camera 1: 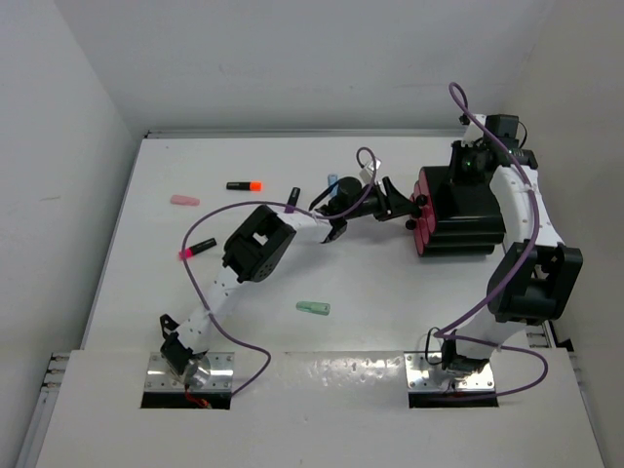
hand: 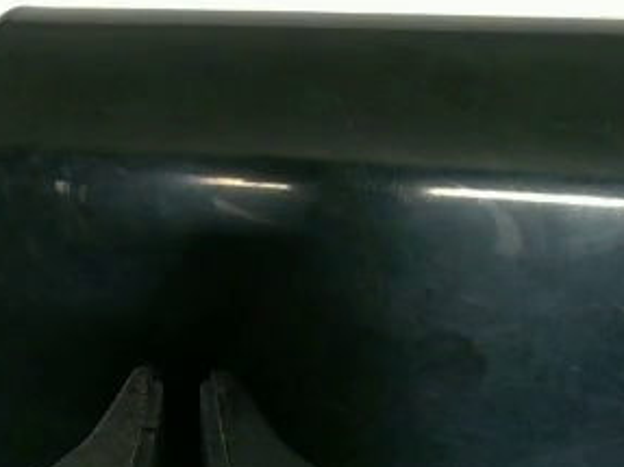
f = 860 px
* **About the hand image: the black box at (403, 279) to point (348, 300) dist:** 10 mm
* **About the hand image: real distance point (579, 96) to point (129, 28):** 78 mm
